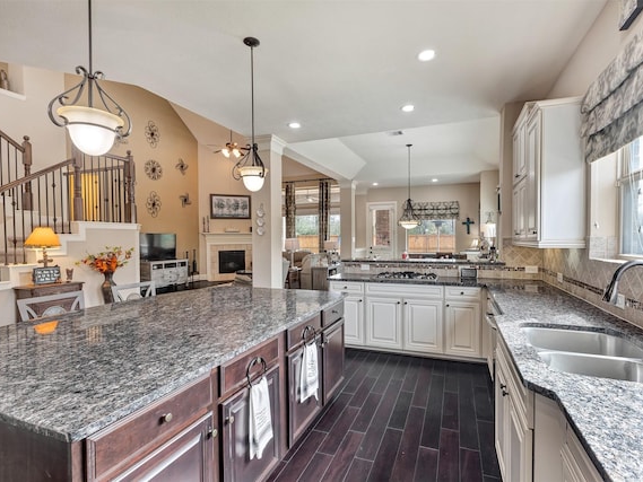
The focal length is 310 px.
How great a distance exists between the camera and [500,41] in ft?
7.30

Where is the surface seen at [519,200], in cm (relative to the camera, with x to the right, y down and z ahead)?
(189, -39, 287)

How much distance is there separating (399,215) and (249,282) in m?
5.12

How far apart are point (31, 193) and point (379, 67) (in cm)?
519

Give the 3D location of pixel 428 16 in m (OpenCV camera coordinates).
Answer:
(0.71, -1.48, 2.00)

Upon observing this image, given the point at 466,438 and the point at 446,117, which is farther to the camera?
the point at 446,117

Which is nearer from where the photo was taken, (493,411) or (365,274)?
(493,411)

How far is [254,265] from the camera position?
15.0 feet

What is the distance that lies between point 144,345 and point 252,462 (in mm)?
792

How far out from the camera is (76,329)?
1.72 metres

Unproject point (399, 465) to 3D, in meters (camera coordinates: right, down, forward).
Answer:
(0.50, 1.42, 1.93)

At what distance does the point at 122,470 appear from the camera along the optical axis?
95 centimetres

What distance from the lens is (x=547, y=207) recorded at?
7.19 feet

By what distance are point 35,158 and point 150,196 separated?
3.06 meters

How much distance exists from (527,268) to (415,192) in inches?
254

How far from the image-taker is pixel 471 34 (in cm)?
216

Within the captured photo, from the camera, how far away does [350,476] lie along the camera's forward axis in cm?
186

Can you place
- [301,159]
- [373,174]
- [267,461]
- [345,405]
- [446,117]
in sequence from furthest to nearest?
[373,174]
[301,159]
[446,117]
[345,405]
[267,461]

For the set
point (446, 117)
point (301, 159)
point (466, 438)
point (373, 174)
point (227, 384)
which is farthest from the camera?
point (373, 174)

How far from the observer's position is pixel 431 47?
2333 mm

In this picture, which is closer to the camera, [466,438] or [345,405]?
[466,438]

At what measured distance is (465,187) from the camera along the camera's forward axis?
897cm

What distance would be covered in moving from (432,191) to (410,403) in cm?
778
